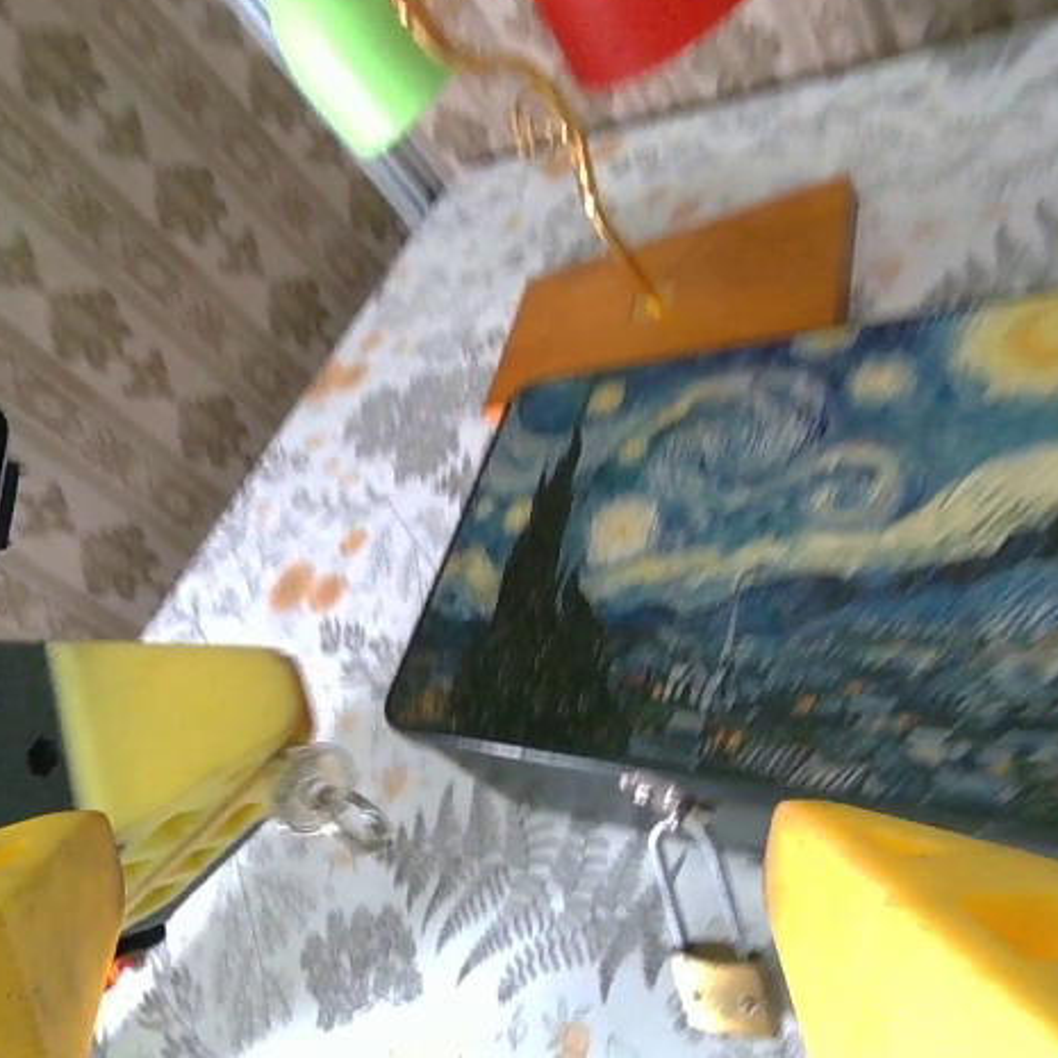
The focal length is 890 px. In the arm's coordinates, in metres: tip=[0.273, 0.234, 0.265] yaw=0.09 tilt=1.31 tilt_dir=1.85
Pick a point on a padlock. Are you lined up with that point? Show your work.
Padlock: at (717, 986)
Going straight down, the gripper lands: below the picture
Error right in the picture ≈ -0.056 m
Error up in the picture ≈ 0.057 m
Picture right, in the arm's axes = (cos(yaw), sin(yaw)) = (cos(0.09), sin(0.09)) = (0.996, 0.090)
Picture up, in the arm's axes = (-sin(yaw), cos(yaw)) = (-0.090, 0.996)
Move = error right * picture right + error up * picture up = -0.056 * (0.996, 0.090) + 0.057 * (-0.090, 0.996) = (-0.061, 0.052) m
Goal = tip + move = (0.273, 0.234) + (-0.061, 0.052) = (0.212, 0.286) m
Distance to move = sqrt((-0.061)^2 + 0.052^2) = 0.080 m
Lined up (within 0.02 m)? 0.080 >= 0.02, so no
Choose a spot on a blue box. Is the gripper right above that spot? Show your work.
Blue box: at (790, 581)
Going straight down, the gripper lands: below the picture
Error right in the picture ≈ 0.021 m
Error up in the picture ≈ 0.143 m
Picture right, in the arm's axes = (cos(yaw), sin(yaw)) = (cos(0.09), sin(0.09)) = (0.996, 0.090)
Picture up, in the arm's axes = (-sin(yaw), cos(yaw)) = (-0.090, 0.996)
Move = error right * picture right + error up * picture up = 0.021 * (0.996, 0.090) + 0.143 * (-0.090, 0.996) = (0.008, 0.144) m
Goal = tip + move = (0.273, 0.234) + (0.008, 0.144) = (0.281, 0.378) m
Distance to move = sqrt(0.008^2 + 0.144^2) = 0.144 m
Lined up (within 0.02 m)? 0.144 >= 0.02, so no
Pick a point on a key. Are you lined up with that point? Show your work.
Key: at (319, 799)
Going straight down, the gripper lands: below the picture
Error right in the picture ≈ -0.049 m
Error up in the picture ≈ 0.037 m
Picture right, in the arm's axes = (cos(yaw), sin(yaw)) = (cos(0.09), sin(0.09)) = (0.996, 0.090)
Picture up, in the arm's axes = (-sin(yaw), cos(yaw)) = (-0.090, 0.996)
Move = error right * picture right + error up * picture up = -0.049 * (0.996, 0.090) + 0.037 * (-0.090, 0.996) = (-0.052, 0.032) m
Goal = tip + move = (0.273, 0.234) + (-0.052, 0.032) = (0.221, 0.266) m
Distance to move = sqrt((-0.052)^2 + 0.032^2) = 0.061 m
Lined up (within 0.02 m)? 0.061 >= 0.02, so no
